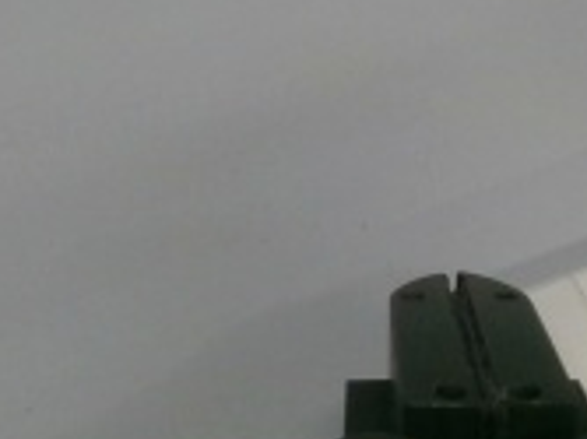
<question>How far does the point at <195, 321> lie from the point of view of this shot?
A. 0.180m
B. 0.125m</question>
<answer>B</answer>
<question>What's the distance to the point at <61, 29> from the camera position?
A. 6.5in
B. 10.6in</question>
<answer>A</answer>
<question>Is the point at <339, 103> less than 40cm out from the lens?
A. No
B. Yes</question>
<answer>B</answer>
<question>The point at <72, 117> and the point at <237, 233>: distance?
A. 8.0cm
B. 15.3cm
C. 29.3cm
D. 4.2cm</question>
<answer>D</answer>
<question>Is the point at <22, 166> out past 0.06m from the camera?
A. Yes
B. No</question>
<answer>A</answer>
